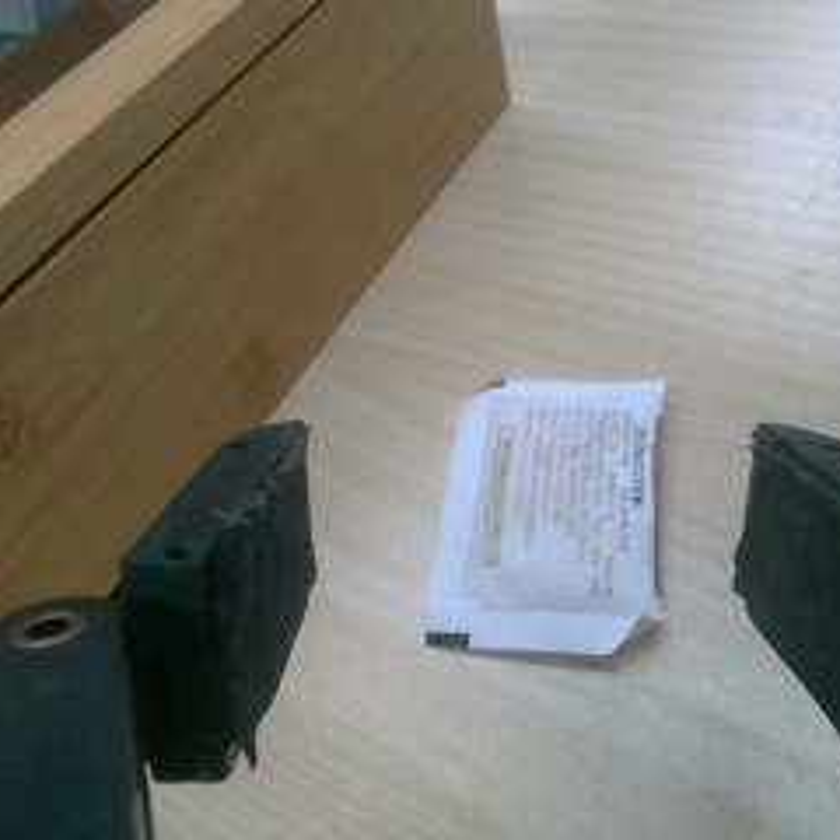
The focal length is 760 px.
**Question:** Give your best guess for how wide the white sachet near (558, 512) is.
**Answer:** I'd put it at 1.9 inches.

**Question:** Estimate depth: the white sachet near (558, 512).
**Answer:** About 6.6 inches from the camera.

